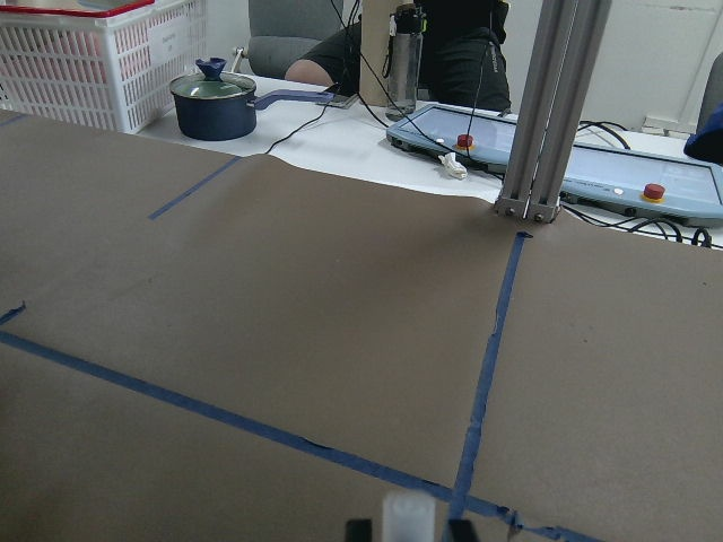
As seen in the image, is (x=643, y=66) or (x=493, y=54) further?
(x=643, y=66)

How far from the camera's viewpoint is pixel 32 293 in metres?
0.483

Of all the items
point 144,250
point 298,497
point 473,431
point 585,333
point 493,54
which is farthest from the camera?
point 493,54

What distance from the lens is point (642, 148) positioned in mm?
1090

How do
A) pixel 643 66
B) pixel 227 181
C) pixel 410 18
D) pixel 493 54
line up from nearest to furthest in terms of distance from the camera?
pixel 227 181 → pixel 410 18 → pixel 493 54 → pixel 643 66

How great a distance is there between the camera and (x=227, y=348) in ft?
1.420

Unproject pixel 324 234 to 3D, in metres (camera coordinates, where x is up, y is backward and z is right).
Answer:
(0.039, -0.582, -0.042)

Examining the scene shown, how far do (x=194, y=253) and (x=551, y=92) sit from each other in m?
0.400

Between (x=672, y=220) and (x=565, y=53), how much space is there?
45.5cm

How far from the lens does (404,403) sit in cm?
39.0

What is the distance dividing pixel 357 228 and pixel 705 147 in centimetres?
84.6

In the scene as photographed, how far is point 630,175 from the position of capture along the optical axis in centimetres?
90.8

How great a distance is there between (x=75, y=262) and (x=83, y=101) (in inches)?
22.67

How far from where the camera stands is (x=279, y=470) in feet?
1.119

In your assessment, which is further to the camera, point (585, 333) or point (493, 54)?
point (493, 54)

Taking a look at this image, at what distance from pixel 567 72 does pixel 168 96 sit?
0.894 metres

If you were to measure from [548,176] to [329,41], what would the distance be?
1.092 meters

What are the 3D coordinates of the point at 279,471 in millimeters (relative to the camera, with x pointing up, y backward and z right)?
(-132, -341, -54)

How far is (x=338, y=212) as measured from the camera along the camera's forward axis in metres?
0.624

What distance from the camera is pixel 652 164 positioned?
0.952 metres

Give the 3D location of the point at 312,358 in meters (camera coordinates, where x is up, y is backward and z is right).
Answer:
(-0.073, -0.426, -0.041)

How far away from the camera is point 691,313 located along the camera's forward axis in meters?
0.488

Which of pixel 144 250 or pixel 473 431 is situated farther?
pixel 144 250
